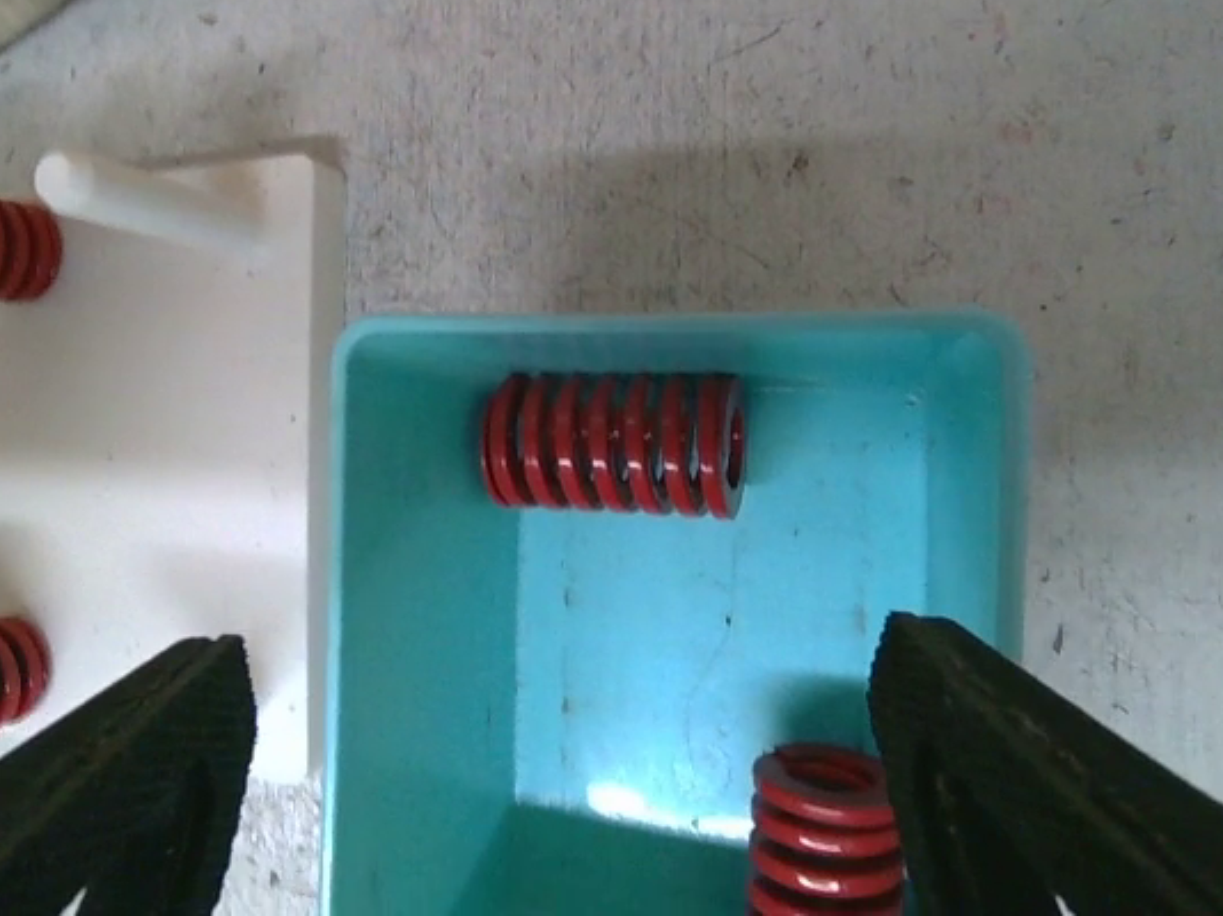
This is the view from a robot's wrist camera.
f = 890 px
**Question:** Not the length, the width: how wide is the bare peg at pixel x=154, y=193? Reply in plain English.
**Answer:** Roughly 1.4 cm.

